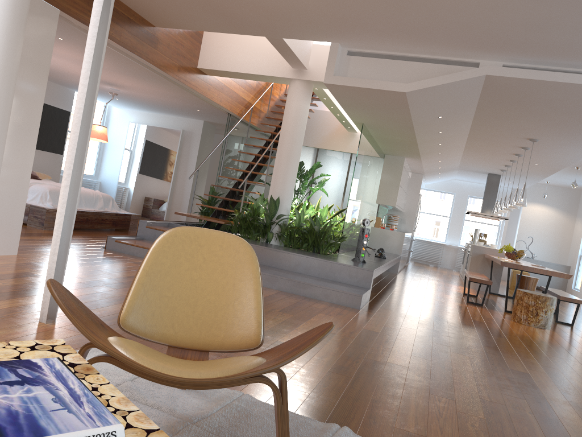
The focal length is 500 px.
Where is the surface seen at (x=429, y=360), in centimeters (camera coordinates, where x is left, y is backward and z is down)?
(-100, -362, 102)

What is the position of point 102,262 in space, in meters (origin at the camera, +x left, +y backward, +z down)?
(1.89, -5.07, 0.44)

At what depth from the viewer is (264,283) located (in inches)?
214

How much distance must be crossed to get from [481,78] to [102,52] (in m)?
3.70

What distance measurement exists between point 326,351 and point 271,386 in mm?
1753

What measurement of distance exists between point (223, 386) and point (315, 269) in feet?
14.1

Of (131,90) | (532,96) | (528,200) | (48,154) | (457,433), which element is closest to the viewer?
(457,433)

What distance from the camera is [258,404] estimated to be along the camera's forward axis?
88.7 inches

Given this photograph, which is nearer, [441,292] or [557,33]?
[557,33]

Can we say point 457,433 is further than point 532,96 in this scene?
No

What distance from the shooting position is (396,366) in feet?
10.9

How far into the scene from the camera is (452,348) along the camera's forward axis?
4.14m

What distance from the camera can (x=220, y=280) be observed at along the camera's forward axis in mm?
2093

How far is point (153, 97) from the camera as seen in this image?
29.0 feet

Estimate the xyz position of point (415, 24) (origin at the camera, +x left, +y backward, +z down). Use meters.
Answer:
(-1.11, -4.50, -1.73)

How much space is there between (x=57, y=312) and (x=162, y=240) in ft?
4.66

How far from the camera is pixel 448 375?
331 centimetres

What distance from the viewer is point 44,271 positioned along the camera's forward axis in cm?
418

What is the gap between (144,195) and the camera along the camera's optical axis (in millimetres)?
10805

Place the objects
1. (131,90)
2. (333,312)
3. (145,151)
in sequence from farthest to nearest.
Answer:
(145,151) > (131,90) > (333,312)

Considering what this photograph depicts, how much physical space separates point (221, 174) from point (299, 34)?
3398 mm

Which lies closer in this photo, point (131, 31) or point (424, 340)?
point (424, 340)

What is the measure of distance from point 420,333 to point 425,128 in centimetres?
344
